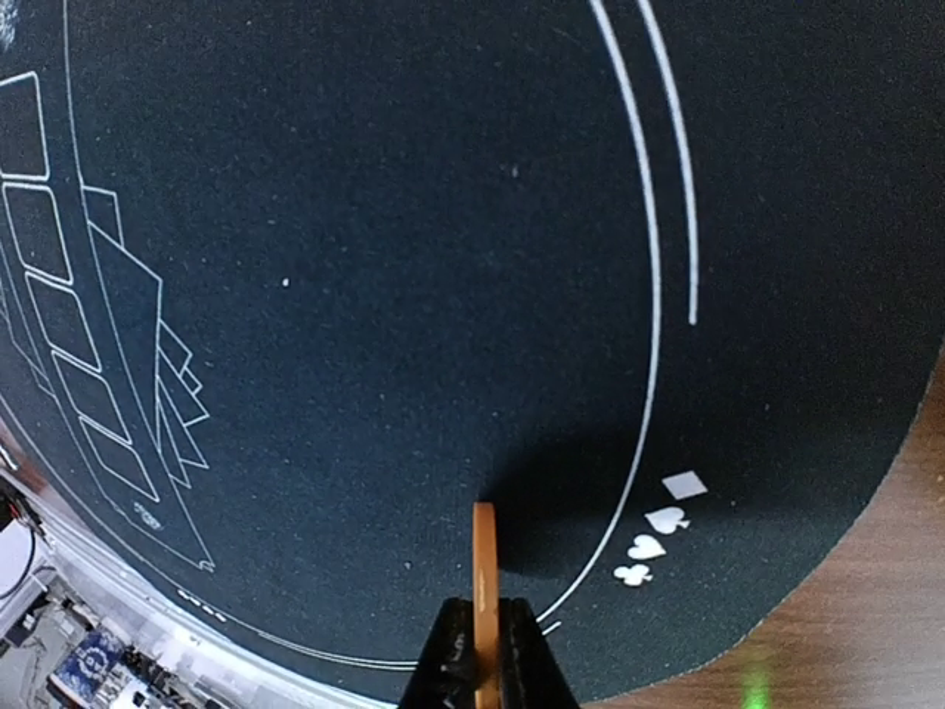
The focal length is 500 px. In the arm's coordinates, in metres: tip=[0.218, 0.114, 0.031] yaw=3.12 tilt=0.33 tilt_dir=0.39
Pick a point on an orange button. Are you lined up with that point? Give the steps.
Orange button: at (483, 569)
Where the gripper would land: (517, 533)
Error right in the image ≈ -0.002 m
Error up in the image ≈ 0.010 m (measured parallel to the ground, though from here the point appears below the landing spot)
Image right, in the arm's axes = (cos(yaw), sin(yaw)) = (cos(3.12), sin(3.12)) = (-1.000, 0.022)
Image up, in the arm's axes = (-sin(yaw), cos(yaw)) = (-0.022, -1.000)
Move = error right * image right + error up * image up = -0.002 * (-1.000, 0.022) + 0.010 * (-0.022, -1.000) = (0.002, -0.010) m
New position = tip + move = (0.218, 0.114) + (0.002, -0.010) = (0.220, 0.104) m
Length of the move = sqrt(0.002^2 + (-0.010)^2) = 0.010 m
Lined up (within 0.02 m)? 0.010 < 0.02, so yes
